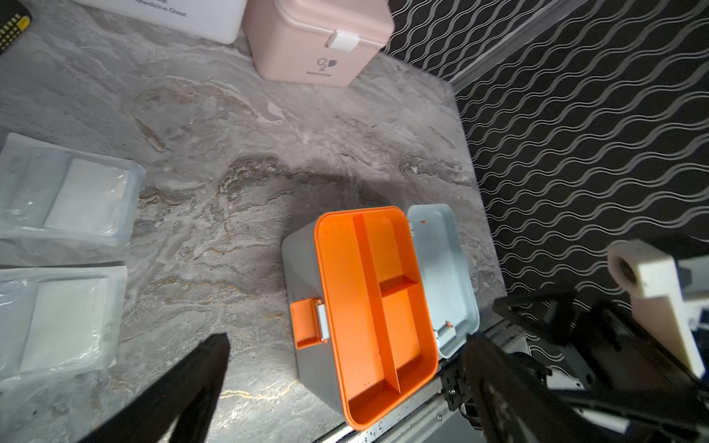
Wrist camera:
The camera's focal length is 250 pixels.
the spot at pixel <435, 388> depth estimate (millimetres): 488
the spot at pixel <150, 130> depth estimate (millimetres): 324
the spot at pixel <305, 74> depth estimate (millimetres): 456
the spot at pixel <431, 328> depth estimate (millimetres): 346
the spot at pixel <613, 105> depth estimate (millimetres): 570
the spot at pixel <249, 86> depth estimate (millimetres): 420
